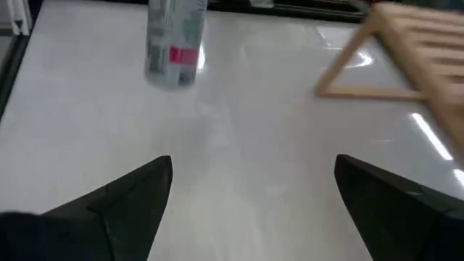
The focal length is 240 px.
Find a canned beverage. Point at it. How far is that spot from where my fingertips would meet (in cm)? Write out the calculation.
Where the fingertips would meet: at (254, 171), depth ≈ 10.9 cm
Canned beverage: at (176, 15), depth ≈ 22.3 cm
Ahead = object depth - fingertip depth = 22.3 - 10.9 = 11.4 cm
Right of the fingertips ≈ -6.2 cm
Down from the fingertips ≈ -12.7 cm
Distance = sqrt(ahead^2 + right^2 + down^2) = sqrt(11.4^2 + (-6.2)^2 + (-12.7)^2) = 18.2 cm
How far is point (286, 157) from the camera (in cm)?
35.3
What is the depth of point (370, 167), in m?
0.093
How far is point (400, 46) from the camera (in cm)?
27.0
